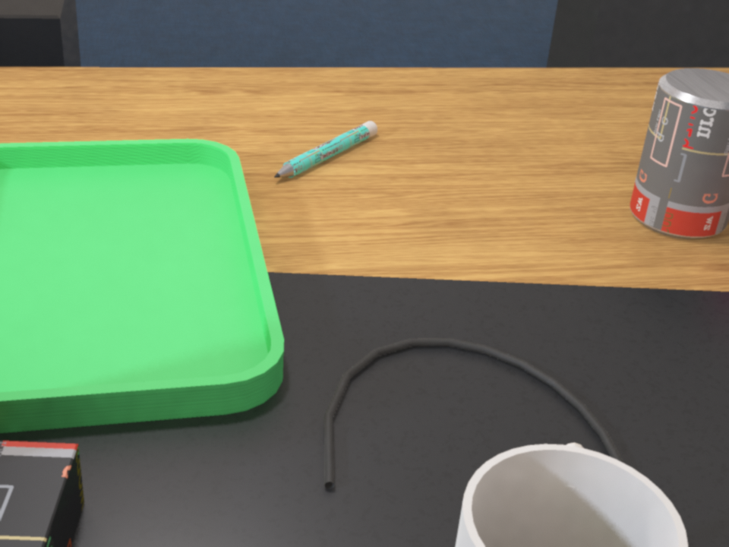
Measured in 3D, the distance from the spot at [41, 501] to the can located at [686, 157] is fifty centimetres.
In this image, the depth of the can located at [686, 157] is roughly seventy-one centimetres.
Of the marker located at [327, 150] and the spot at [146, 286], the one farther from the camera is the marker located at [327, 150].
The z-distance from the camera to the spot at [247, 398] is fifty-four centimetres.
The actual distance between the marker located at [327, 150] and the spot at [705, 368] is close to thirty-five centimetres.
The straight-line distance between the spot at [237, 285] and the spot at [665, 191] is thirty-two centimetres.
